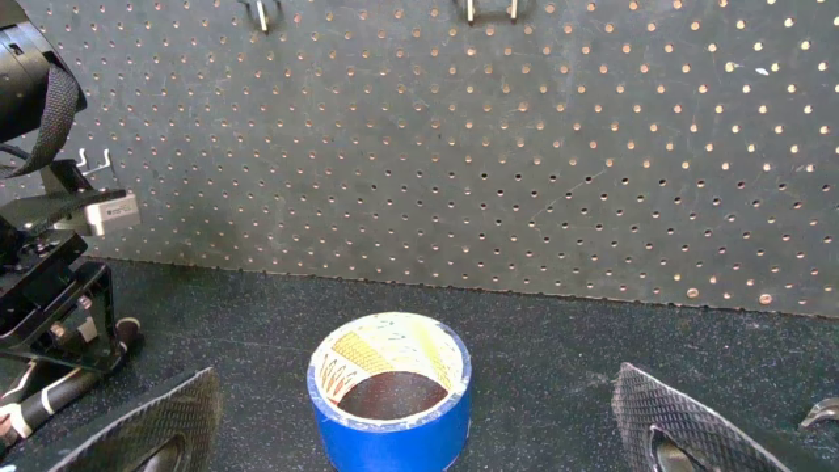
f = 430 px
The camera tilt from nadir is 60°.
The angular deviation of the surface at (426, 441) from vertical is 4°.
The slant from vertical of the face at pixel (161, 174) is 6°.
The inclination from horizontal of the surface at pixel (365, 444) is 87°.
